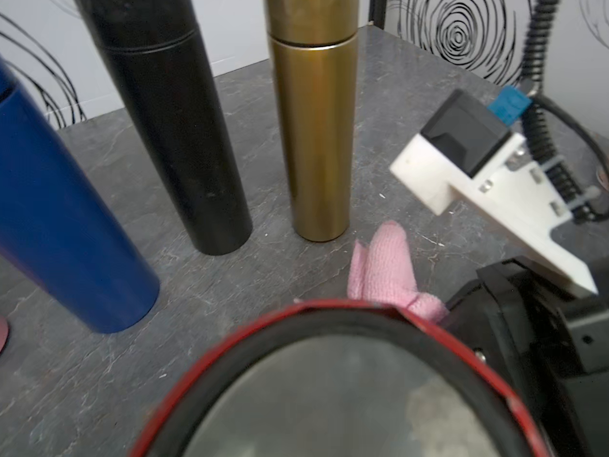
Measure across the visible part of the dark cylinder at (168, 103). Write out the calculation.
Real span ≈ 6.1 cm
Endpoints: (132, 120), (214, 84)
Span in the image = √((214 - 132)² + (120 - 84)²) = 90 px
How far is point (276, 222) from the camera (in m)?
0.36
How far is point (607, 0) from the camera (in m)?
0.46
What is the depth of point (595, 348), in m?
0.10
